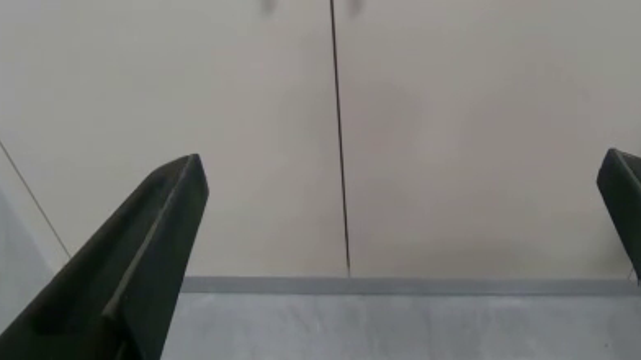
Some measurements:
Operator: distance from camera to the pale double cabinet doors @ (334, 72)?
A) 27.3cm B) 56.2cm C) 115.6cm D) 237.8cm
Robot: B
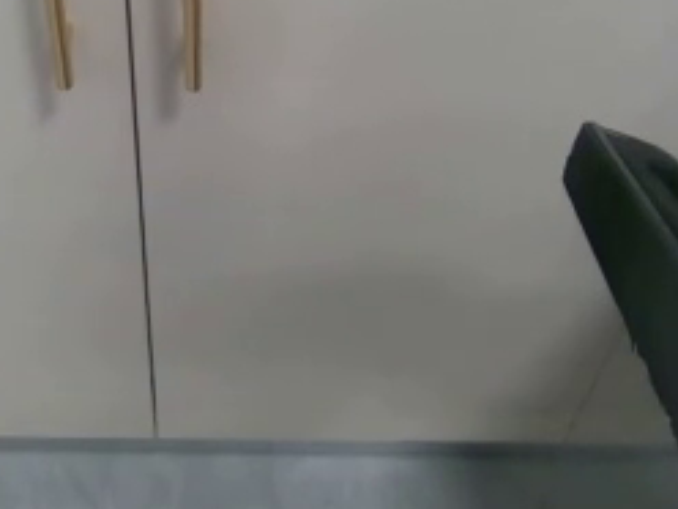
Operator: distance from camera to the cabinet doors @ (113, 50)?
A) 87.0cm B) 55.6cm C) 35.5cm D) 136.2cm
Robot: B
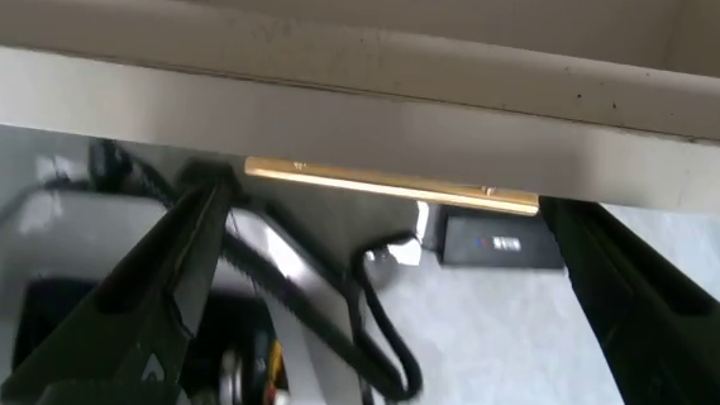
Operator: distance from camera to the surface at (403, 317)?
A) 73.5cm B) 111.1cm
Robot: A
